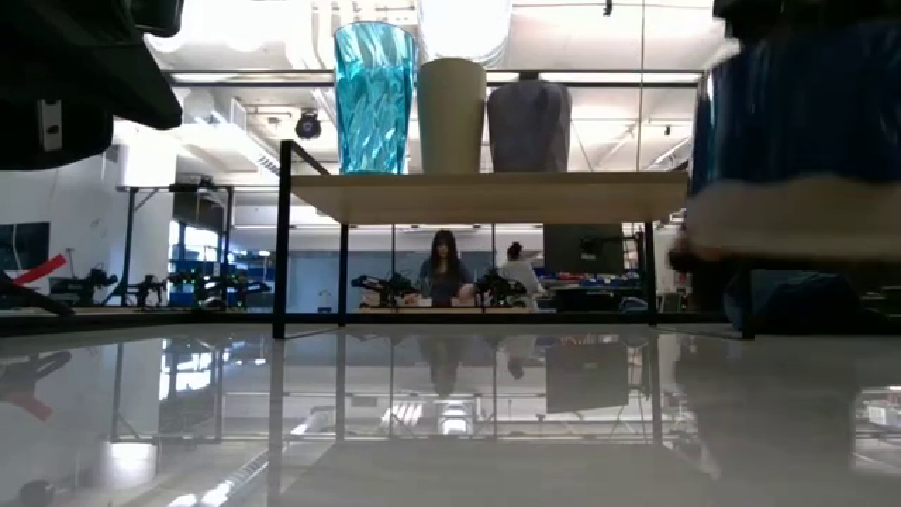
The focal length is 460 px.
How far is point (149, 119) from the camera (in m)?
0.20
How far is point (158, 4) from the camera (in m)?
0.27
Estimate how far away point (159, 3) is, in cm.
26.6
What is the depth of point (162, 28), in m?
0.28
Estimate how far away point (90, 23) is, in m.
0.20
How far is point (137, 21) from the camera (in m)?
0.27
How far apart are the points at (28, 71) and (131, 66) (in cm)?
4.2
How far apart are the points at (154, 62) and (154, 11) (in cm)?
8.8
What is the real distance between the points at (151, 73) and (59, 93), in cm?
3.9
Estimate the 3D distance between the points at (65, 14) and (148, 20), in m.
0.09
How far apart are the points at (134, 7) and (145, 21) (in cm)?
1.0
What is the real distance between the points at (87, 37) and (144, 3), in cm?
9.1
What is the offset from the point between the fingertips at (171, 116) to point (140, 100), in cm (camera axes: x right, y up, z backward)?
-0.8, 0.4, 0.8
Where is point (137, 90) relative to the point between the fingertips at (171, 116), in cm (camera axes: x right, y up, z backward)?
-0.8, 0.8, 1.1
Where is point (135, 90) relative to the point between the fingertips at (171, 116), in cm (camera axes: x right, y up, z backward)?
-0.8, 0.8, 1.1
